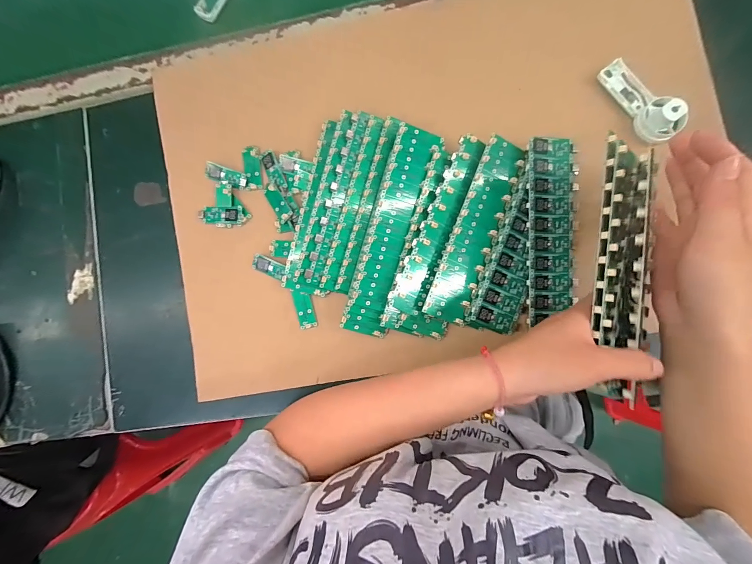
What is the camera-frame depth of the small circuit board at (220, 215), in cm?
36.4
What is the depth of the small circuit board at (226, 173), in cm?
36.4
